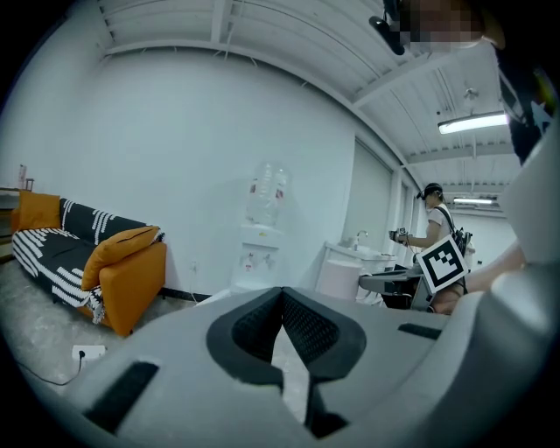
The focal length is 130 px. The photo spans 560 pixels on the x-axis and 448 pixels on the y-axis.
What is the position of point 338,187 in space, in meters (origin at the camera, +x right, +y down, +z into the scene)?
(0.692, -0.433, 1.487)

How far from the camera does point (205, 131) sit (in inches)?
37.43

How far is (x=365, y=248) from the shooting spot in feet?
5.662

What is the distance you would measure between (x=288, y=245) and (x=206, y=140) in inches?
49.18

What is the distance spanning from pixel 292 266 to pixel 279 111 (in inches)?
65.69

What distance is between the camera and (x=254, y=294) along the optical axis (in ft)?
0.310

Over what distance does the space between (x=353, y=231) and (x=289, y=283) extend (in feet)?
3.926

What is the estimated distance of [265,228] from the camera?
838mm

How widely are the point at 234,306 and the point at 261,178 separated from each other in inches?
35.12

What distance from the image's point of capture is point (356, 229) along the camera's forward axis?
1.813 m

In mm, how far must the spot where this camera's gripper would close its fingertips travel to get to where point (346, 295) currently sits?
206

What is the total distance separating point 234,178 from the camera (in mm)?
1085

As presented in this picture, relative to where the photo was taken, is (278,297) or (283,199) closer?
(278,297)

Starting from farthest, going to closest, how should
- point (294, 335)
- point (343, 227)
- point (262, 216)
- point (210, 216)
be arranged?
point (343, 227), point (210, 216), point (262, 216), point (294, 335)

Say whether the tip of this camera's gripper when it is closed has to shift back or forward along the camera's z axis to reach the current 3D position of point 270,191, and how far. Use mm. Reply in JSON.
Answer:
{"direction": "forward", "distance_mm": 771}

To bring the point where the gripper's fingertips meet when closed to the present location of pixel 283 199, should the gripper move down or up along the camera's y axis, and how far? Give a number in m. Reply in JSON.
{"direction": "up", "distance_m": 0.231}

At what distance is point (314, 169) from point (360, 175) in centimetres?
99.4

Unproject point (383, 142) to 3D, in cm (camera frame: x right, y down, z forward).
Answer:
(182.6, -144.6, 177.0)

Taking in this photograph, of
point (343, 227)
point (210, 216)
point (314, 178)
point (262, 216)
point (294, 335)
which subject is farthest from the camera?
point (343, 227)

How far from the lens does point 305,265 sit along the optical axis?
1.406 metres

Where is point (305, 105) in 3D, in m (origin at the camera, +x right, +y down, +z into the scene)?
(0.303, -1.424, 1.263)

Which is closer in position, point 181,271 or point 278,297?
point 278,297

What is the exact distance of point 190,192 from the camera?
3.178 feet

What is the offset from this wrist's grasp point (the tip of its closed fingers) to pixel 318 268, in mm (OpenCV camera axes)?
(429, 469, 1360)

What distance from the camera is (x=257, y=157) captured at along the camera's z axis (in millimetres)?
1137

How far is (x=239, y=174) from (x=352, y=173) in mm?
1557

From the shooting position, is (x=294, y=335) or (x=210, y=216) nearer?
(x=294, y=335)
